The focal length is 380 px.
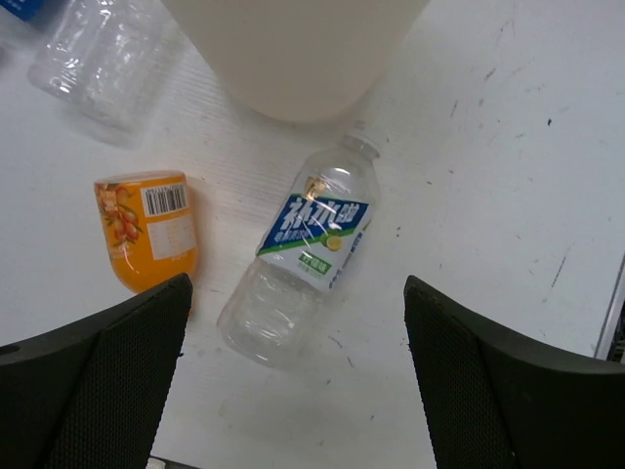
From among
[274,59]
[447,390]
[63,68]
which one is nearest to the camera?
[447,390]

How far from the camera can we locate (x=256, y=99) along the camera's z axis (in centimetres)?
28.9

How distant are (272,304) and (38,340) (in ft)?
0.629

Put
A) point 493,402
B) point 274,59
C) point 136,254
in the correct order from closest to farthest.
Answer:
point 493,402 → point 274,59 → point 136,254

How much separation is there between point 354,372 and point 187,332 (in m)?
0.152

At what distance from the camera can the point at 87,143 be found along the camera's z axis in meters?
0.326

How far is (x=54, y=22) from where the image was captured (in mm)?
321

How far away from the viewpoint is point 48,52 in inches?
12.68

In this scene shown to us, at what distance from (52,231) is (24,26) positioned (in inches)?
6.83

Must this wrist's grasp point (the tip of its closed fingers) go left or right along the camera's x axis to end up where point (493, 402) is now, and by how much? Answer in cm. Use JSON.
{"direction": "right", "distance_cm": 4.2}

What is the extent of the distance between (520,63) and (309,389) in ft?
1.130

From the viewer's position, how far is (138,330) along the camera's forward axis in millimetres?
105

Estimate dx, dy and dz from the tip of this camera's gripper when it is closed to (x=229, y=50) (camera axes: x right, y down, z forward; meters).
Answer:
(-0.036, -0.113, 0.043)

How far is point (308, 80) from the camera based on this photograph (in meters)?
0.230

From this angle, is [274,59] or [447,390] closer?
[447,390]

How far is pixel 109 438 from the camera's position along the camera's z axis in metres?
0.091

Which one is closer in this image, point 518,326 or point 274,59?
point 274,59

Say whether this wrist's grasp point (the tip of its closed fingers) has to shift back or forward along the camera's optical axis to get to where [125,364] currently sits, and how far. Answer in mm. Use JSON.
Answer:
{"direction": "back", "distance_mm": 51}

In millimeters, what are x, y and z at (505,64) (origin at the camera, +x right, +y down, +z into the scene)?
(170, -155, 335)

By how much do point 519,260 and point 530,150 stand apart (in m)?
0.098

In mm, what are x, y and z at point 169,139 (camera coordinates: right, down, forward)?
(-124, -87, 328)

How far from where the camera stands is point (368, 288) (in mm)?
338

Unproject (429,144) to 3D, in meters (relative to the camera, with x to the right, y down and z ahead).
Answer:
(0.102, -0.084, 0.335)

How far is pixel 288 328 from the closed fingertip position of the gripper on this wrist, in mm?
135

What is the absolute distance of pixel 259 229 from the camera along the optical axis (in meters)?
0.333

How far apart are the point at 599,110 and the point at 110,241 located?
424mm

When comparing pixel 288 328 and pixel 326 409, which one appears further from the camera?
pixel 326 409
